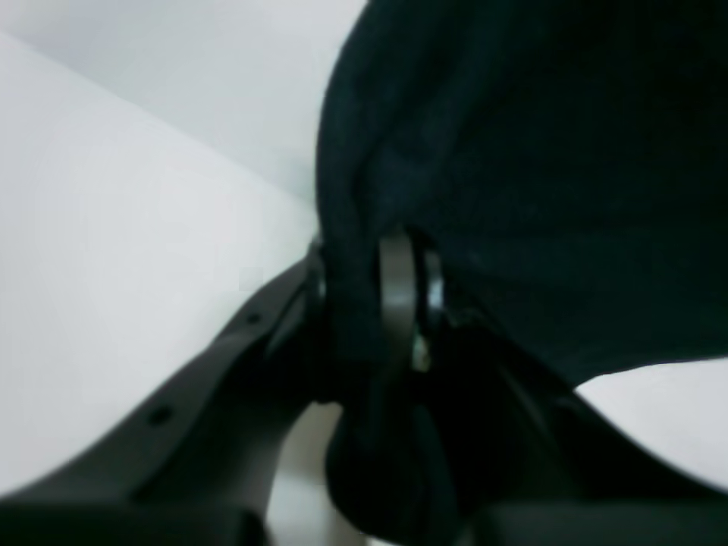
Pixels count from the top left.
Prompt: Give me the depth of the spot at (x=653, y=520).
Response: 1.6 inches

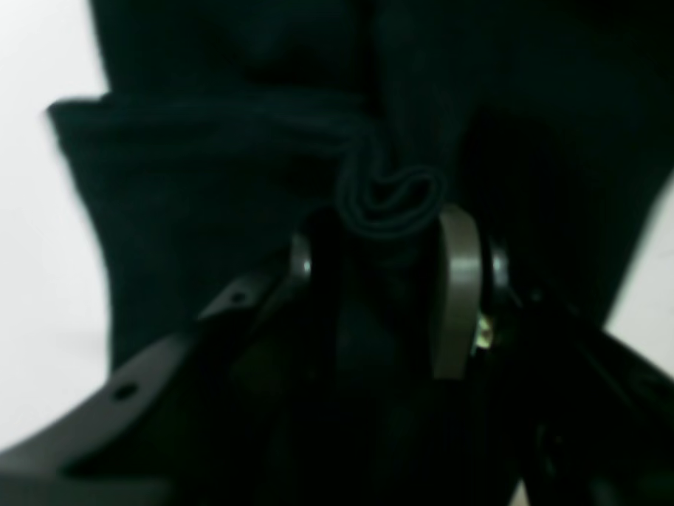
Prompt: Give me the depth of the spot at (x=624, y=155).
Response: 4.1 inches

